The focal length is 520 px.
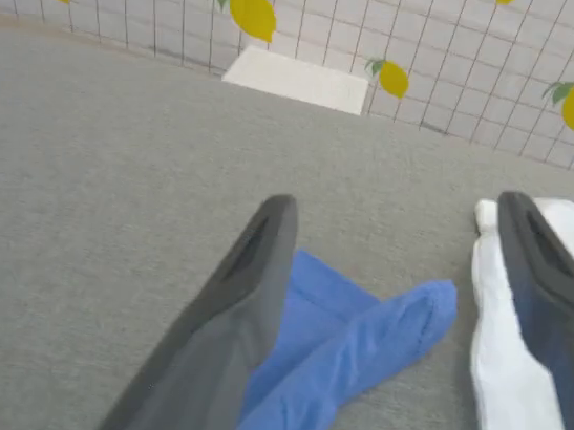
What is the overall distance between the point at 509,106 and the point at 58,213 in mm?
791

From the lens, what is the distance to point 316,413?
20.8 centimetres

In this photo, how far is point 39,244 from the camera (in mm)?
257

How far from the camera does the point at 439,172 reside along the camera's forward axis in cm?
35.0

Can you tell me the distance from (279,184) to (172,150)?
6.8cm

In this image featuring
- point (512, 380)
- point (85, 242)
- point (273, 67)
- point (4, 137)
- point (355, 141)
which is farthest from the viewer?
point (273, 67)

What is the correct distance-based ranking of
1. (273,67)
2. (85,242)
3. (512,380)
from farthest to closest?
(273,67)
(85,242)
(512,380)

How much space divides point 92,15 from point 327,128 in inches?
29.29

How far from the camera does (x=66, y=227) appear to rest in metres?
0.268

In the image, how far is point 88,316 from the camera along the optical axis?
23.4 cm

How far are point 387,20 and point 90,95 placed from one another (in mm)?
590

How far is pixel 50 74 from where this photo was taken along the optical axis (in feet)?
1.228

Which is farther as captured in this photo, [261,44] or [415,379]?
[261,44]

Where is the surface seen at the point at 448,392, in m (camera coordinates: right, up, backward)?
(0.070, -0.078, -0.223)

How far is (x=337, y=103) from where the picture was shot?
0.816 m

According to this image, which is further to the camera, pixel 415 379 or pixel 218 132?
pixel 218 132

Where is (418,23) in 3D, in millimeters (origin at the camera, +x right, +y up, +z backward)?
(211, 315, -802)

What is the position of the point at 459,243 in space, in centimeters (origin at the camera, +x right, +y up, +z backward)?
(10.0, -1.7, -29.3)

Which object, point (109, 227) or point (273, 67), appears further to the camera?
point (273, 67)

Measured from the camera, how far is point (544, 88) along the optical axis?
2.680 feet

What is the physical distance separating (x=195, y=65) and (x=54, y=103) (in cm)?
65.5

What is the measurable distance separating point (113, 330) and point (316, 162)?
16.2 centimetres

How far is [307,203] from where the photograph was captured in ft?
0.988
